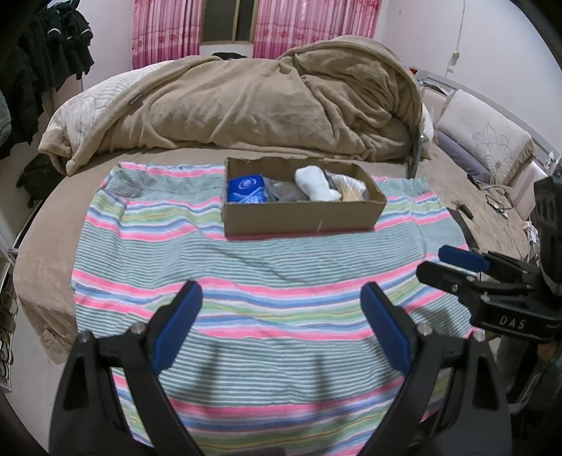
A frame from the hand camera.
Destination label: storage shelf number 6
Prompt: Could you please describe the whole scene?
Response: An open cardboard box holding several items sits on a striped cloth spread over a bed. A bunched-up brown blanket lies behind it, with pink curtains at the window in the background. Black gripper parts are visible at the bottom and right of the view.

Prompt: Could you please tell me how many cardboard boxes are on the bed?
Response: There is one cardboard box on the bed.

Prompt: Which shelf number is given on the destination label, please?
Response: Shelf number 6.

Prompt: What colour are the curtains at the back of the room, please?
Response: The curtains are pink.

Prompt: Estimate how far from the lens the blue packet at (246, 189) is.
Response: It's about 0.309 m away.

